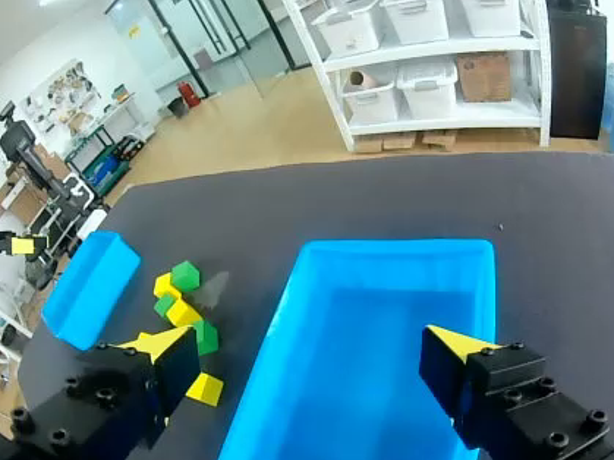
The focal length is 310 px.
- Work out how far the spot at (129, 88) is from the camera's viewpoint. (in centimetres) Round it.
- 405 centimetres.
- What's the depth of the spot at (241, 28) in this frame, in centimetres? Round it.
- 306 centimetres.
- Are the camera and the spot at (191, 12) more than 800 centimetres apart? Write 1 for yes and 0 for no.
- 0
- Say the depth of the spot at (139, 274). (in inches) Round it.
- 21 inches.
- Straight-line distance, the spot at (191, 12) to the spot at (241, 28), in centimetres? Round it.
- 82 centimetres.
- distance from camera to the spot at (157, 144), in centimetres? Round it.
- 366 centimetres.
